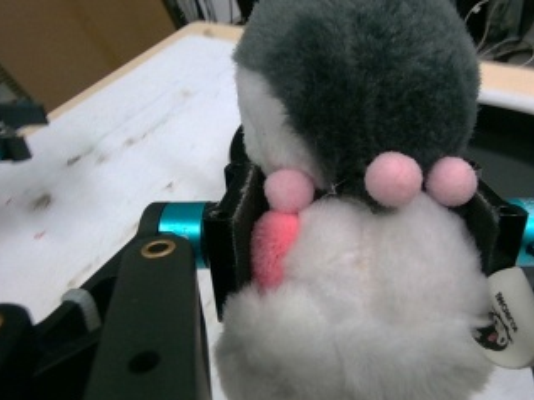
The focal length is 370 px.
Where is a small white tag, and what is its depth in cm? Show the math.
Position in the image: (519, 343)
Edge pixels: (488, 283), (529, 365)
Size in the image = sqrt((529 - 488)^2 + (365 - 283)^2) = 92 px
Real size: about 1.8 cm
Depth = focal length * real size / size in the image = 370 * 1.8 / 92 = 7.2 cm
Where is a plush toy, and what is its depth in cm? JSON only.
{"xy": [352, 316], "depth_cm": 7.5}
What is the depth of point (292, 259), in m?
0.084
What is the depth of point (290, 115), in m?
0.087
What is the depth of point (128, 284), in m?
0.063
